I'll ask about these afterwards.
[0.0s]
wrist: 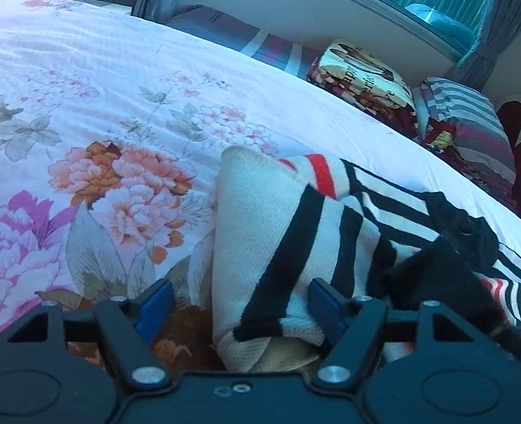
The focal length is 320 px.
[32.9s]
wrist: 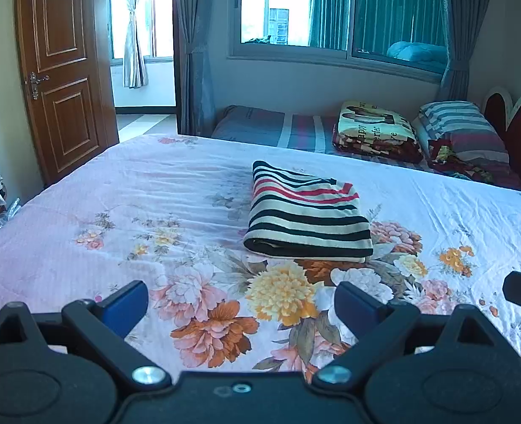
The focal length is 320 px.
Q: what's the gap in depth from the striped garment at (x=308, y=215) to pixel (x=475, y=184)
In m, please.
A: ~0.275 m.
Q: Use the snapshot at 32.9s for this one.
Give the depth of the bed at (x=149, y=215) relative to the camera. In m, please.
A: ~0.612 m.
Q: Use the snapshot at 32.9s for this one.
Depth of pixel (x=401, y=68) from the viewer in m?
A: ~1.979 m.
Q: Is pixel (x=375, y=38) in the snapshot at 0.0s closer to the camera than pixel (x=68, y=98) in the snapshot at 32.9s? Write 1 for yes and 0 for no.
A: 1
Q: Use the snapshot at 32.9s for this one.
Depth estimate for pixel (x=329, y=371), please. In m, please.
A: ~0.063 m.
